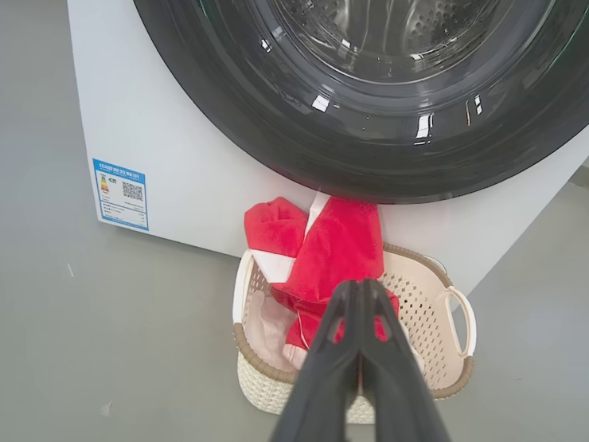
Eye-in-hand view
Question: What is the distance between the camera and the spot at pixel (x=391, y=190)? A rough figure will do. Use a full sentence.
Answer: The range from the camera to the spot at pixel (x=391, y=190) is 18 inches.

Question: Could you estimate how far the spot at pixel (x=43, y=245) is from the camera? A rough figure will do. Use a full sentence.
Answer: The camera sees the spot at pixel (x=43, y=245) at a depth of 25 inches.

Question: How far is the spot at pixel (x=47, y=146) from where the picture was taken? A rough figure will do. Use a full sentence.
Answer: The camera is separated from the spot at pixel (x=47, y=146) by 31 inches.

